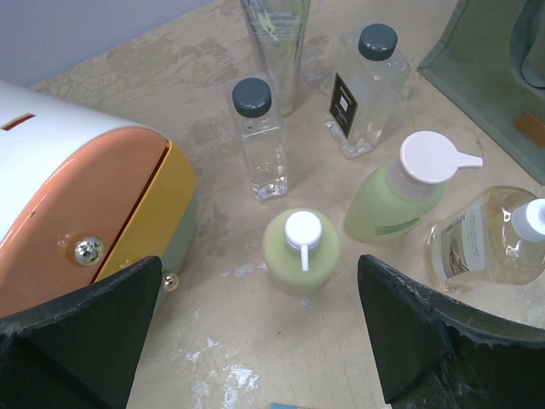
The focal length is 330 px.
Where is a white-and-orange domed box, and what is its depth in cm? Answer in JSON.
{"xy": [97, 189], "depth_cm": 22.6}
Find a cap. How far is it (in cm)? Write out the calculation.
Location: (252, 97)
Opposite edges: (251, 77), (251, 118)
Size in the image = 118 - 77 = 41 px
Physical size ~ 3.7 cm
Depth = focal length * physical size / size in the image = 330 * 3.7 / 41 = 29.8 cm
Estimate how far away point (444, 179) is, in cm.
26.1
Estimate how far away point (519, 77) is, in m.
0.352
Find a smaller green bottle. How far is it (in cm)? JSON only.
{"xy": [404, 189], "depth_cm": 29.0}
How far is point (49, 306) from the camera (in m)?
0.088
